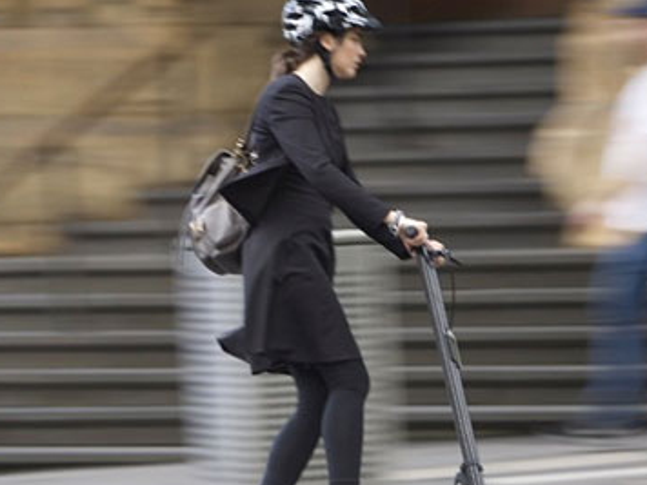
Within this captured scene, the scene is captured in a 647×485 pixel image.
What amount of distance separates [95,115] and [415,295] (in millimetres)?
5515

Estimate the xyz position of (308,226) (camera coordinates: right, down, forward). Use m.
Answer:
(-0.05, -0.05, 16.03)

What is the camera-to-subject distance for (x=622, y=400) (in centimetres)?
2310

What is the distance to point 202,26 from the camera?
33268mm

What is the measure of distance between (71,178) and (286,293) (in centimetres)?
1680

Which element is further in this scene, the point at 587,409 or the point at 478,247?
the point at 478,247

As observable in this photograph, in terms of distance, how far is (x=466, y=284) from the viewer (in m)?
27.7

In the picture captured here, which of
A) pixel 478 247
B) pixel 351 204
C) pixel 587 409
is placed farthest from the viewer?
pixel 478 247

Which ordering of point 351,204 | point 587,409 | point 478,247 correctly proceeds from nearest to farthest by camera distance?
point 351,204 < point 587,409 < point 478,247

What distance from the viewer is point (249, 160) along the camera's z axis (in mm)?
16098

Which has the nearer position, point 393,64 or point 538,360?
point 538,360

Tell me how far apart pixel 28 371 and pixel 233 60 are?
6062mm

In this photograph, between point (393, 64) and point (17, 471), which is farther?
point (393, 64)

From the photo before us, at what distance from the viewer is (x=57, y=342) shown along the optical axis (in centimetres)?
2819

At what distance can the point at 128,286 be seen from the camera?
29.6m

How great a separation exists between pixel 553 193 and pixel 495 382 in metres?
3.50

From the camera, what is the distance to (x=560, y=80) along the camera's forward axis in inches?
1227

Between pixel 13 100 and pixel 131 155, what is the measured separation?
890 mm

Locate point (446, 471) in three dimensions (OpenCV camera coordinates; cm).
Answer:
(58, 107, 2255)

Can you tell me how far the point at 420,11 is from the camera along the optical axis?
36416mm

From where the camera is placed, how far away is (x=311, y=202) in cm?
1610

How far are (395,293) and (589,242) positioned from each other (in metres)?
1.69

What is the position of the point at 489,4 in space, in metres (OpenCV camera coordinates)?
(1.26, -1.80, 36.48)
